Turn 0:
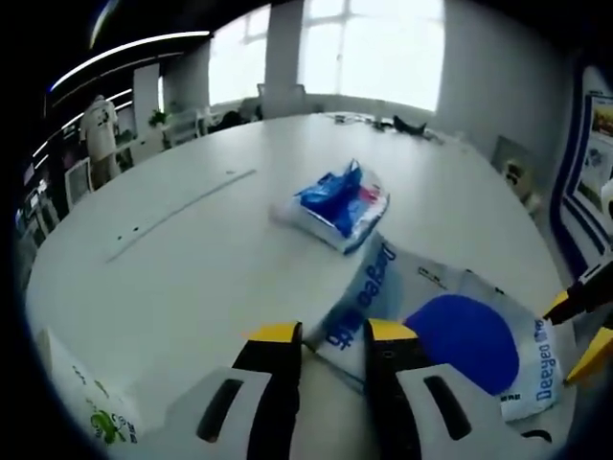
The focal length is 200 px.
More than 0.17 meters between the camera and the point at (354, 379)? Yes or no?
No.
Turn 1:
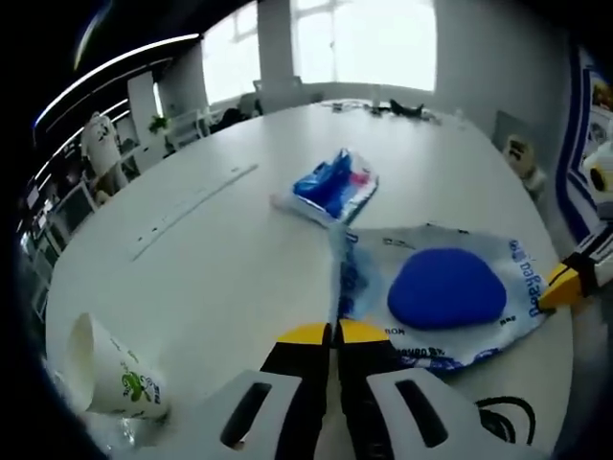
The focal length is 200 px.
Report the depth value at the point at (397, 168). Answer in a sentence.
The photo places the point at (397, 168) at a depth of 0.337 meters.
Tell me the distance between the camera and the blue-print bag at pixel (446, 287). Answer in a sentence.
In this image, the depth of the blue-print bag at pixel (446, 287) is roughly 0.132 meters.
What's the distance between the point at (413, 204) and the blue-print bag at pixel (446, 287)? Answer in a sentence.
Measured point to point, the point at (413, 204) and the blue-print bag at pixel (446, 287) are 0.147 meters apart.
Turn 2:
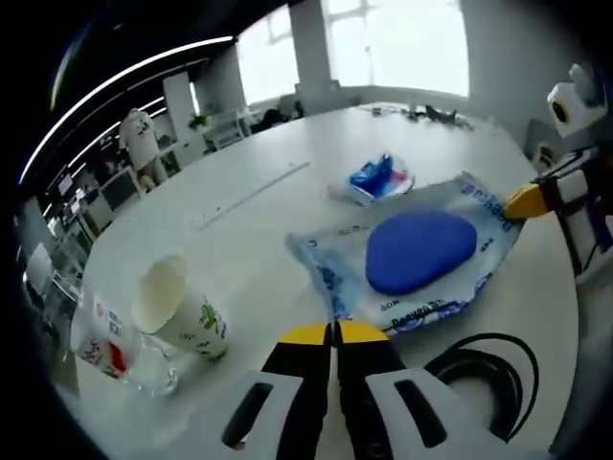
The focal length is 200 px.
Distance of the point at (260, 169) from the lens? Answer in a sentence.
The point at (260, 169) has a depth from the camera of 0.471 meters.
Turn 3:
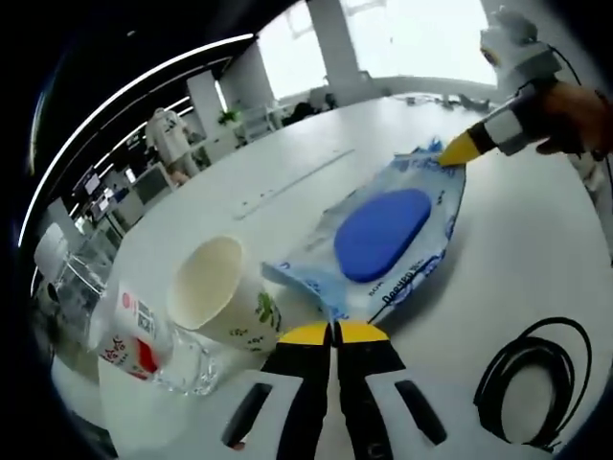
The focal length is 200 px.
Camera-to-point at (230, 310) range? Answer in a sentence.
The depth at the point at (230, 310) is 0.095 meters.
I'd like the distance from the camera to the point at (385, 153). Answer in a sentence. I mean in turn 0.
Looking through the camera, the point at (385, 153) is about 0.471 meters away.
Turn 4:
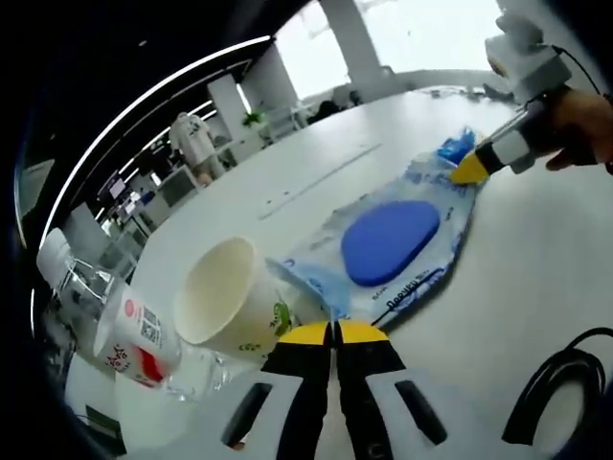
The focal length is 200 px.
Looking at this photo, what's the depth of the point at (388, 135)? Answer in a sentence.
The point at (388, 135) is at a depth of 0.417 meters.
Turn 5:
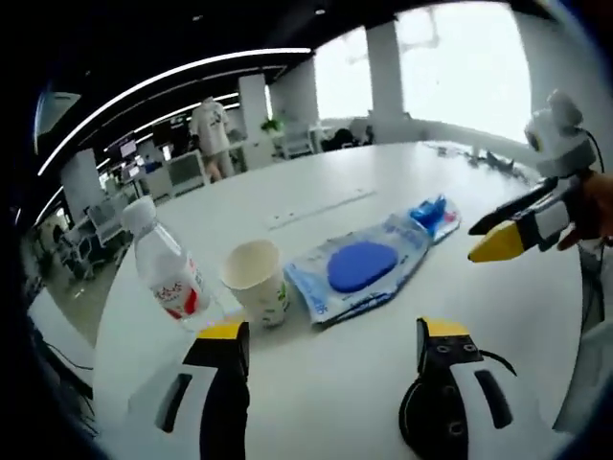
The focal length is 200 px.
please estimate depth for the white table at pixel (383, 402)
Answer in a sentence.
Relative to the camera, the white table at pixel (383, 402) sits at a depth of 0.132 meters.
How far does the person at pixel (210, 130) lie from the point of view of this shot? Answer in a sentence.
In this image, the depth of the person at pixel (210, 130) is roughly 1.840 meters.
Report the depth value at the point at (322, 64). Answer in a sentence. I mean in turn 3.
Seen from the camera, the point at (322, 64) lies at a depth of 2.264 meters.
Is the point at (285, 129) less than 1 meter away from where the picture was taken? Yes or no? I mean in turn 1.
Yes.
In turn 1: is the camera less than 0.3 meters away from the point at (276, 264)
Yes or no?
Yes.
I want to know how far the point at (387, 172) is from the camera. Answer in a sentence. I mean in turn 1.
The point at (387, 172) is at a depth of 0.323 meters.
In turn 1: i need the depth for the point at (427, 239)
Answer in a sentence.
The estimated depth of the point at (427, 239) from the camera is 0.170 meters.
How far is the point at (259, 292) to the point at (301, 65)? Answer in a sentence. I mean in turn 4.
Measured in 3D, the distance from the point at (259, 292) to the point at (301, 65) is 4.196 meters.
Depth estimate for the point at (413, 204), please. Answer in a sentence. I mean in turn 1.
Measured from the camera, the point at (413, 204) is 0.252 meters away.
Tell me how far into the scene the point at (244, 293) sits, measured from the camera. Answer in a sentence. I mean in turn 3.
The point at (244, 293) lies at roughly 0.107 meters from the camera.
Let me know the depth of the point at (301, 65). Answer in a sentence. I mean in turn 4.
Relative to the camera, the point at (301, 65) sits at a depth of 2.774 meters.
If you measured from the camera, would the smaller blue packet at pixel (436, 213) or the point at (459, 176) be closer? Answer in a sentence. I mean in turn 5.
Weighing the smaller blue packet at pixel (436, 213) against the point at (459, 176) for camera distance, the nearer is the smaller blue packet at pixel (436, 213).
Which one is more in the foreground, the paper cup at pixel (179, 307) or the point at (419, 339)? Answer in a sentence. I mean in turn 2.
In the depth comparison of the paper cup at pixel (179, 307) and the point at (419, 339), the closer one is the paper cup at pixel (179, 307).
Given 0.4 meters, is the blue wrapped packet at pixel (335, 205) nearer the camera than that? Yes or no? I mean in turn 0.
Yes.
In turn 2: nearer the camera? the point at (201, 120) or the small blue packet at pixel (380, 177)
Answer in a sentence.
Between the point at (201, 120) and the small blue packet at pixel (380, 177), the one closer to the camera is the small blue packet at pixel (380, 177).
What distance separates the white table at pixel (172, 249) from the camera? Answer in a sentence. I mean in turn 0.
The white table at pixel (172, 249) has a depth from the camera of 0.174 meters.
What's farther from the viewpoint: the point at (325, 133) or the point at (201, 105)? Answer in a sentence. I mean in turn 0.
Ranking the point at (325, 133) and the point at (201, 105) by depth, the farther comes out as the point at (201, 105).
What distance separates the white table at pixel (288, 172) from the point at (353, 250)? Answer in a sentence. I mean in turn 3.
The straight-line distance between the white table at pixel (288, 172) and the point at (353, 250) is 0.299 meters.
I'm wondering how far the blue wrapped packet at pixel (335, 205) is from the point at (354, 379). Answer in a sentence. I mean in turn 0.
Between the point at (354, 379) and the blue wrapped packet at pixel (335, 205), the distance is 0.170 meters.
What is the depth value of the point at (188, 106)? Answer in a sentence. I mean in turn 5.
The point at (188, 106) is at a depth of 3.545 meters.
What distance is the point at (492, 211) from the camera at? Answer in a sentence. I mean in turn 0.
In camera coordinates, the point at (492, 211) has a depth of 0.283 meters.
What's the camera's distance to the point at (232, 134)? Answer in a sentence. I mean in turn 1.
The photo places the point at (232, 134) at a depth of 0.664 meters.
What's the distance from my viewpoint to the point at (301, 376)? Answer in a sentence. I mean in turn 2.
The depth of the point at (301, 376) is 0.063 meters.
